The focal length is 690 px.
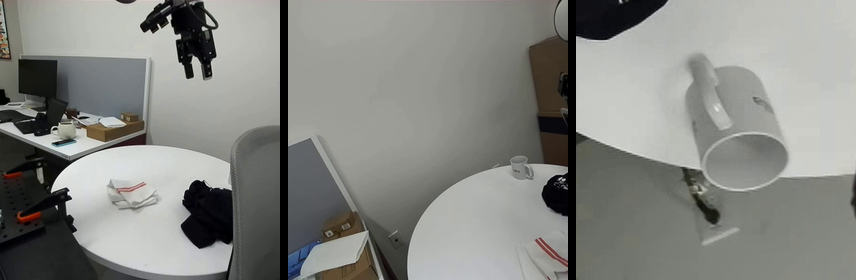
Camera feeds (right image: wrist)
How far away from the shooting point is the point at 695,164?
812mm

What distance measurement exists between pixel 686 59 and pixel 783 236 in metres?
0.572

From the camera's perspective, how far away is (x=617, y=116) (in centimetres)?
75.0

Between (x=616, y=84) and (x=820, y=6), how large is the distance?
0.695 feet

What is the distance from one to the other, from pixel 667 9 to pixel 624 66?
78 mm

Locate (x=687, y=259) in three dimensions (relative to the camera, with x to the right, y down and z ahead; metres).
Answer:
(-0.055, 0.215, 1.304)

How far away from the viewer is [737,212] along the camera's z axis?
129.3cm

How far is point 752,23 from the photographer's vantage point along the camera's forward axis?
0.705 metres

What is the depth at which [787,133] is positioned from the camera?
0.815 metres

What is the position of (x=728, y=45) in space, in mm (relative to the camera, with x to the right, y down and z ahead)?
(12, -95, 716)

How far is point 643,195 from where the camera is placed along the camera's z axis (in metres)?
1.452

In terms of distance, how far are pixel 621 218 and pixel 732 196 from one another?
0.867ft

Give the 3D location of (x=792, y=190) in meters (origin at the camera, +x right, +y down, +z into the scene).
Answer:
(0.121, 0.083, 1.249)

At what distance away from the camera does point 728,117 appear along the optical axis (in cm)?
65.8

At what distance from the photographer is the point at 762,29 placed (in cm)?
71.2

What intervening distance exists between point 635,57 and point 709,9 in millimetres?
89

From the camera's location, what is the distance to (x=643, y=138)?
0.777 metres
